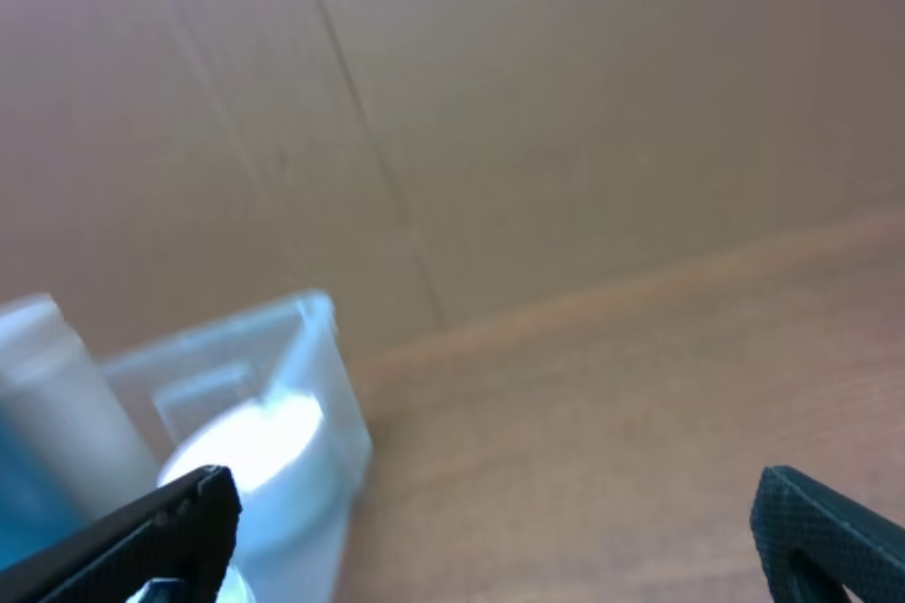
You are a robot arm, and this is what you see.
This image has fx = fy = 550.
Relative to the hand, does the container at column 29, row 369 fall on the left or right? left
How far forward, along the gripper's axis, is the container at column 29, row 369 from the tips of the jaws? approximately 230 mm
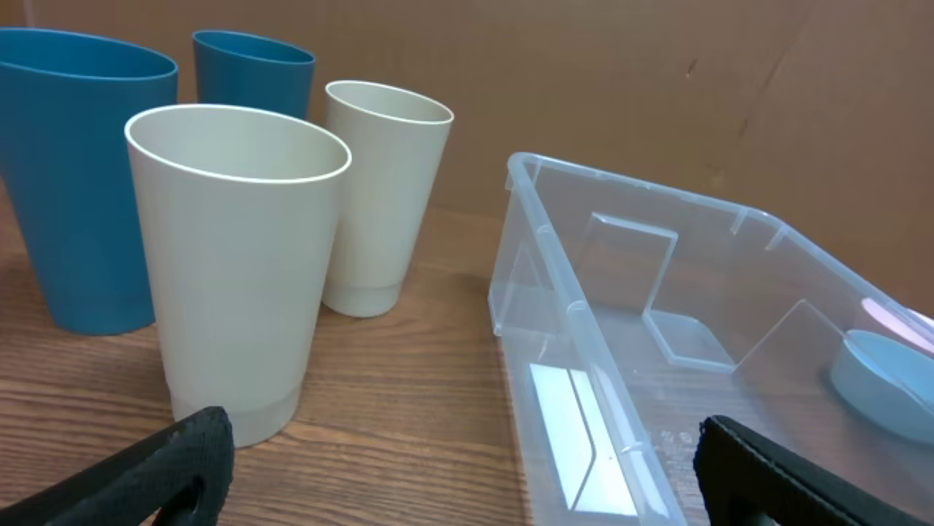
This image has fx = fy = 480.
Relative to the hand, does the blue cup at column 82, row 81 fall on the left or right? left
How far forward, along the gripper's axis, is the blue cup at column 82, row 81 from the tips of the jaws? approximately 165 mm
